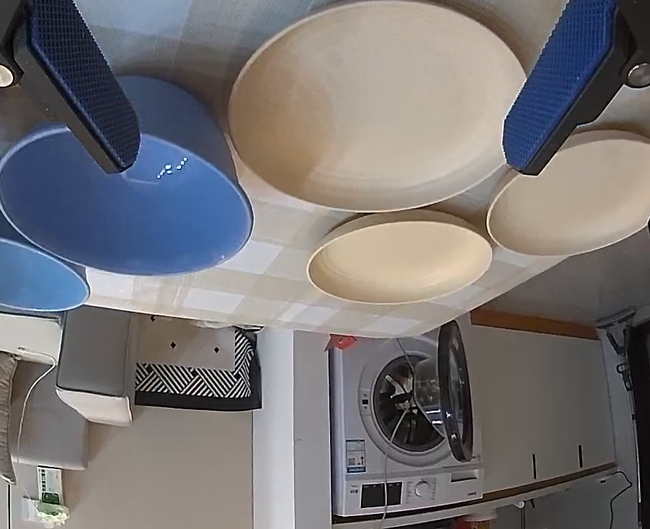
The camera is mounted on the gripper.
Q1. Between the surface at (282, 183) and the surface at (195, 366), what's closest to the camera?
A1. surface at (282, 183)

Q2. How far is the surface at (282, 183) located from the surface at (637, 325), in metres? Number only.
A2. 2.534

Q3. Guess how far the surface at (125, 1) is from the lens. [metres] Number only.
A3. 0.197

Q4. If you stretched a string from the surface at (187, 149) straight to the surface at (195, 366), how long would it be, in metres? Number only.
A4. 1.723

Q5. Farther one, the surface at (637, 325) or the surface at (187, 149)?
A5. surface at (637, 325)

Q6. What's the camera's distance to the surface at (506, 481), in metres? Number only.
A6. 1.613

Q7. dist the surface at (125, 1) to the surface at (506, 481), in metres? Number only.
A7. 1.984

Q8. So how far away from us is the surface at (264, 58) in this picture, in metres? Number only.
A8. 0.231

